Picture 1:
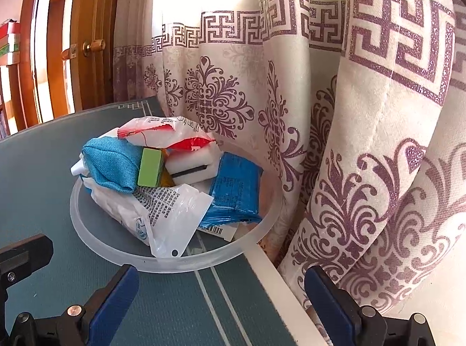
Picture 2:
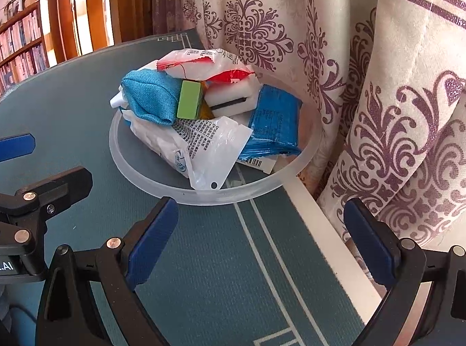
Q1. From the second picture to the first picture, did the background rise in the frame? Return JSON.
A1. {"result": "no"}

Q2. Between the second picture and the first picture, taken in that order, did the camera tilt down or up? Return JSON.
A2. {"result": "up"}

